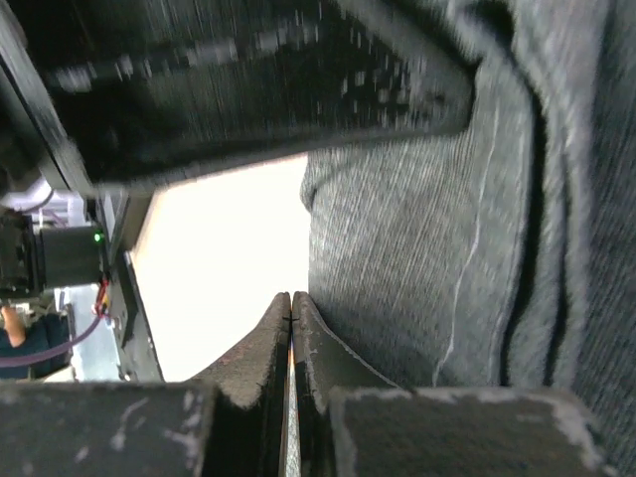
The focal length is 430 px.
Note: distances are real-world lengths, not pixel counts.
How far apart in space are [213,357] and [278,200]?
12.2 centimetres

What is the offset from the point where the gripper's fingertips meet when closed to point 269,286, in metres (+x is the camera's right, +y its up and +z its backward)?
(-0.012, 0.001, -0.035)

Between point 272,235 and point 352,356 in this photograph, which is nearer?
point 352,356

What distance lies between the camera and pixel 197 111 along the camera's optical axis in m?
0.081

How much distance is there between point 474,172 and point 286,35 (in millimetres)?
49

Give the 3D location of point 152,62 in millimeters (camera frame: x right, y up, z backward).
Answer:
(-29, 31, -73)

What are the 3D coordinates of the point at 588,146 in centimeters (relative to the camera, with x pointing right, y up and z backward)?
(4.8, 1.6, -7.7)

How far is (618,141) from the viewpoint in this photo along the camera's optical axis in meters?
0.074

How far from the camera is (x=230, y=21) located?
7.3 centimetres

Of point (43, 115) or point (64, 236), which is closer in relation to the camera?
point (43, 115)

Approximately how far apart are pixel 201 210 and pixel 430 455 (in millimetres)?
225

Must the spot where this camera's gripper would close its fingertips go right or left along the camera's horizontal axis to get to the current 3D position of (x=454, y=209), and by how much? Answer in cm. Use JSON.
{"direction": "right", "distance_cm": 4.0}

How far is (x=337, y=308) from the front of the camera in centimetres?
13.7

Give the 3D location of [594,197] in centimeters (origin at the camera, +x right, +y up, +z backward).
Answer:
(4.9, 0.7, -7.7)

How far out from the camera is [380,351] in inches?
4.84

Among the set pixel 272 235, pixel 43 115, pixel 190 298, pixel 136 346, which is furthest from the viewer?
pixel 136 346

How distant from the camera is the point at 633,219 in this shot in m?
0.073

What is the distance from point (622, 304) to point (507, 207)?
0.026 m

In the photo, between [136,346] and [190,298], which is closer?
[190,298]

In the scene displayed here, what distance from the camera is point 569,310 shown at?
0.266 ft

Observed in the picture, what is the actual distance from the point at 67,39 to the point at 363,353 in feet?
0.345

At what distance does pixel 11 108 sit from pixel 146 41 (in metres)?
0.027

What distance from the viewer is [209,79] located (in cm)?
7.7

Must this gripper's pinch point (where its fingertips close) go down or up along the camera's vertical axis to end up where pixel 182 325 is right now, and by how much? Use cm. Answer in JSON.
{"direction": "down", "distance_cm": 3.8}

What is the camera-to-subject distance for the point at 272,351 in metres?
0.091

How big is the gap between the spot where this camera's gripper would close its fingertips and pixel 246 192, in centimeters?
6.6

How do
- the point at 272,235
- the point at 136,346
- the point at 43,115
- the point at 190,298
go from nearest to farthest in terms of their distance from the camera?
the point at 43,115 → the point at 272,235 → the point at 190,298 → the point at 136,346
